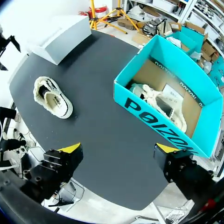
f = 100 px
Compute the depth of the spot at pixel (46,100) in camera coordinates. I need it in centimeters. Approximately 30.9 cm.
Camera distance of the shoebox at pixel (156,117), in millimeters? That's 237 mm.
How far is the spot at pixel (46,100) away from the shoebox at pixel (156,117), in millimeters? They're about 371 mm apart.
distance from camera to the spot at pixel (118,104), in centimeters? Looks like 37.2 cm.
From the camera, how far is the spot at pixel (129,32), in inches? It's 55.4 in away.
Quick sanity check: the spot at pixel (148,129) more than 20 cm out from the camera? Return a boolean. True
